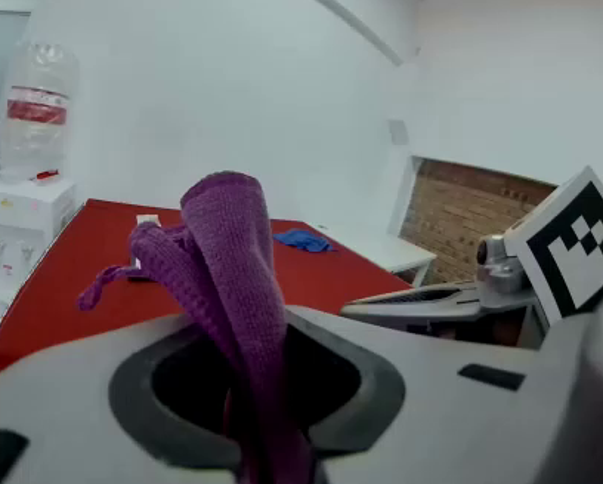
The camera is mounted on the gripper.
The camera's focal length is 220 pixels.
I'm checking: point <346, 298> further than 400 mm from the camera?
yep
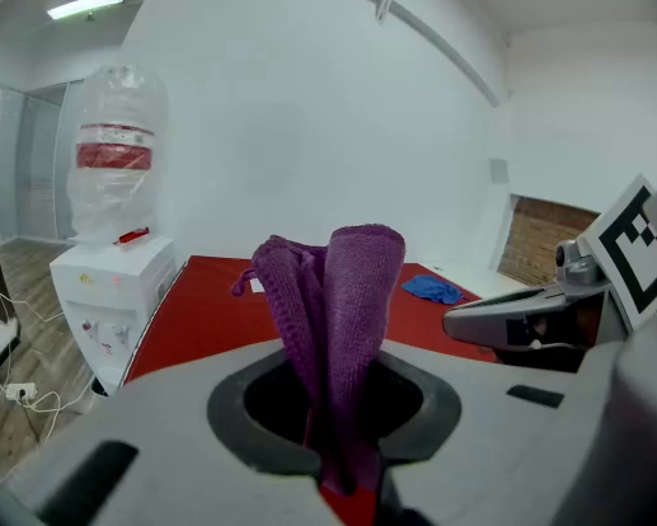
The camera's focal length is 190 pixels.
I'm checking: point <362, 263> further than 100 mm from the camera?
nope
